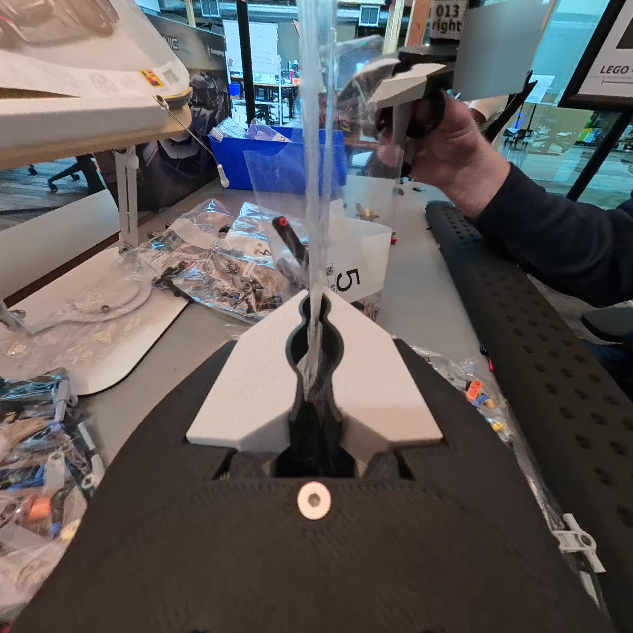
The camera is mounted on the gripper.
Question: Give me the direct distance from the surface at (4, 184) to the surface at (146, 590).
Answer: ~4074 mm

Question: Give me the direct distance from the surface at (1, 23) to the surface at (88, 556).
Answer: ~307 mm

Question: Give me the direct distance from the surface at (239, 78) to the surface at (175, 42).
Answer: ~5805 mm

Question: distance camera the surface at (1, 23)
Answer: ~170 mm

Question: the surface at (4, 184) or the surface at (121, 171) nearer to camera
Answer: the surface at (121, 171)

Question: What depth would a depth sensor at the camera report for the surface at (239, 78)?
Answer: ~4738 mm

